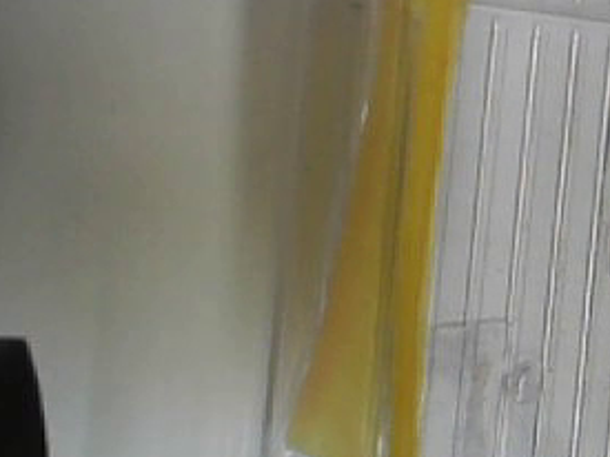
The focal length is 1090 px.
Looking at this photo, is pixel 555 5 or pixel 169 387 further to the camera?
pixel 555 5

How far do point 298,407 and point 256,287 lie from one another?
26 mm

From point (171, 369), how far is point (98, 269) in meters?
0.023

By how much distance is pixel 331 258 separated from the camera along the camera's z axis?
0.699 feet

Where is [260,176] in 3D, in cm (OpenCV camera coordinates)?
(-0.8, -1.0, 20.4)

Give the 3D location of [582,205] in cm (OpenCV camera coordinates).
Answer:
(6.1, -0.5, 23.9)

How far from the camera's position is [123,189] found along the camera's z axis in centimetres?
19.2

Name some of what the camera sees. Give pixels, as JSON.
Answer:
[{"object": "cheese", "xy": [395, 305]}]

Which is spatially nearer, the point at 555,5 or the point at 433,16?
the point at 433,16

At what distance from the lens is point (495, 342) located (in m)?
0.234

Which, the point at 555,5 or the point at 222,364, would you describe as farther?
the point at 555,5

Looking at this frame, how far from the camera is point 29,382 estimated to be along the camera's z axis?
0.404ft

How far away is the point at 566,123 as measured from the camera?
0.767 ft

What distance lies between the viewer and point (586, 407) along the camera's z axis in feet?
0.814

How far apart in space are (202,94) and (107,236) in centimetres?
2.9

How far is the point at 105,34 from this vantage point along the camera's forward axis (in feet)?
0.613

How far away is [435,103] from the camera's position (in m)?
0.139
